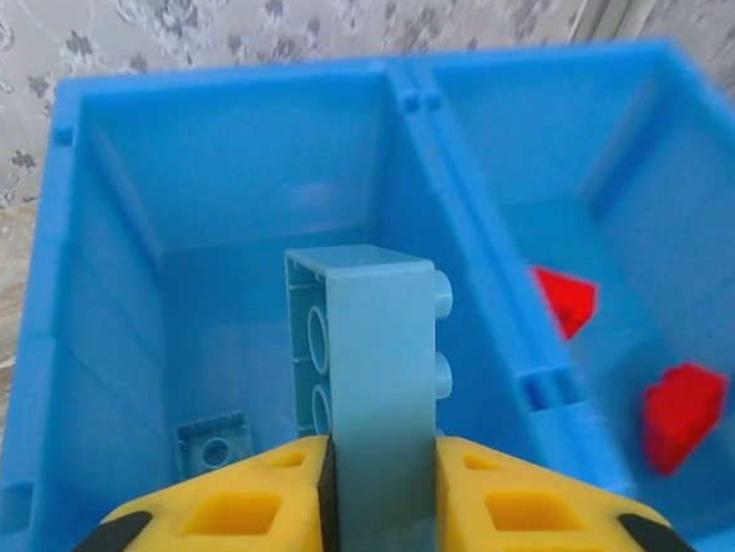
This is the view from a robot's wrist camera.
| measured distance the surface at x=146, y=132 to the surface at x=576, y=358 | 25 cm |
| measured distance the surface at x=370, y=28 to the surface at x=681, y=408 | 31 cm |
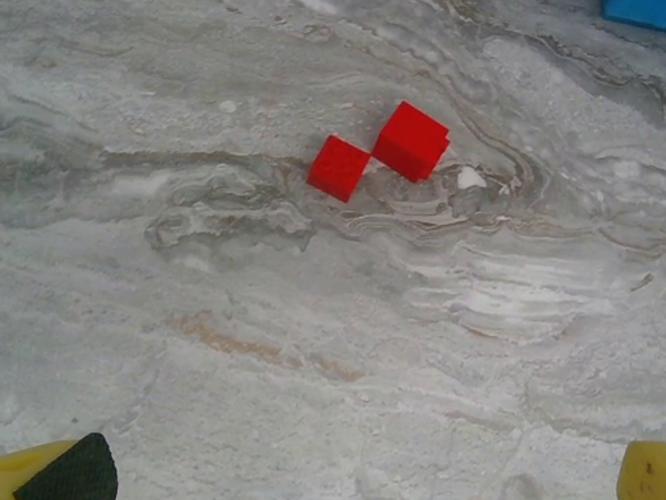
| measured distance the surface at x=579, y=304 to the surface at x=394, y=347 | 14 cm |
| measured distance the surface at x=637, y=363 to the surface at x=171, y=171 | 35 cm |
